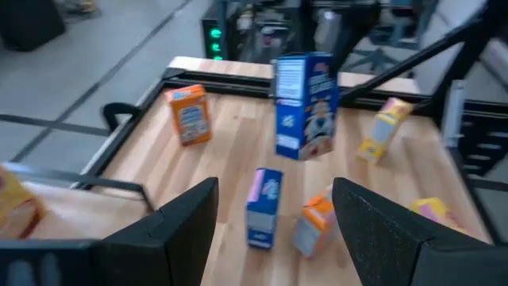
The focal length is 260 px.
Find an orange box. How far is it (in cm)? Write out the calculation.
Position in the image: (186, 98)
Endpoints: (173, 119), (208, 111)
Span in pixels = √((208 - 173)² + (119 - 111)²) = 36 px
Physical span ≈ 7.3 cm
Distance from the camera = focal length × physical span / span in pixels = 260 × 7.3 / 36 = 52.7 cm
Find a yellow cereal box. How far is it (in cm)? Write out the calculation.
Position in the image: (395, 110)
Endpoints: (364, 158), (402, 100)
Span in pixels = √((402 - 364)² + (158 - 100)²) = 69 px
Physical span ≈ 13.8 cm
Distance from the camera = focal length × physical span / span in pixels = 260 × 13.8 / 69 = 52.0 cm
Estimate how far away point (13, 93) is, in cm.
222.4
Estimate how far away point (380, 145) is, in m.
0.514
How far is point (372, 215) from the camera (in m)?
0.076
